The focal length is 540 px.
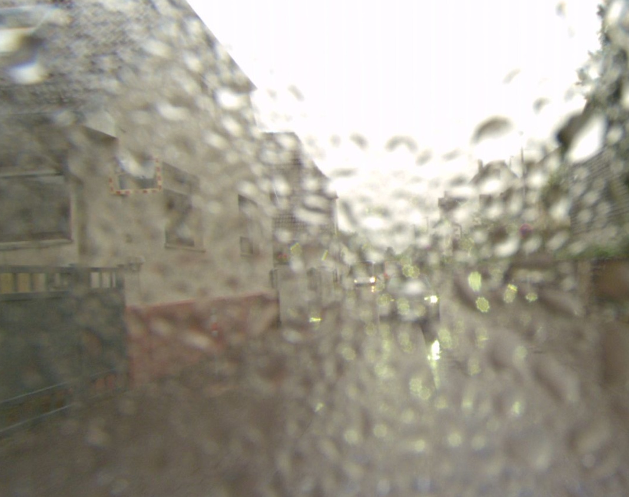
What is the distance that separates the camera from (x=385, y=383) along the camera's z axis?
7.83 m

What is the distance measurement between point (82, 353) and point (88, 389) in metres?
0.46

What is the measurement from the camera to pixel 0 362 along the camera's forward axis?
18.7 feet

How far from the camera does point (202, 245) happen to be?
34.6ft

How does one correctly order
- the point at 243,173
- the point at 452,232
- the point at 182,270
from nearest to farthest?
the point at 182,270
the point at 243,173
the point at 452,232

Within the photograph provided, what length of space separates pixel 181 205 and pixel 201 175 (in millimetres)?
700

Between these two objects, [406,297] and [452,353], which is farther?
[406,297]

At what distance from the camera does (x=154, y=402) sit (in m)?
7.49

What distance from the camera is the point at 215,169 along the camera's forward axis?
11443mm

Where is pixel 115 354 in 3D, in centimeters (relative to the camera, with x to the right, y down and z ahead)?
(-243, 137, 747)

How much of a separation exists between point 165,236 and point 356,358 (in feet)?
13.0

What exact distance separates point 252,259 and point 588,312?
8494 mm

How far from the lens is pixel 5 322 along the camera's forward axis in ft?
19.0

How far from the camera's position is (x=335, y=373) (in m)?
8.89

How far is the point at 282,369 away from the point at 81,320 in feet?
11.6

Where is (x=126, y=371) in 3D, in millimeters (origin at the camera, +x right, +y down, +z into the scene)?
(-2333, 1629, 7601)

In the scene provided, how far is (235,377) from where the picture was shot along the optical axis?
351 inches

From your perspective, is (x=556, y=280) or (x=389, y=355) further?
(x=556, y=280)

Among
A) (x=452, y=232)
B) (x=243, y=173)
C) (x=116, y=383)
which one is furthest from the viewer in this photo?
(x=452, y=232)

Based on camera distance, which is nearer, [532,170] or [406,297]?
[406,297]

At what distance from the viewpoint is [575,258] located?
15275 millimetres

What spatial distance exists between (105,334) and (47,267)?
1499mm

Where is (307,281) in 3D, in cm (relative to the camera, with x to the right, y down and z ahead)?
(-5, 122, 1968)
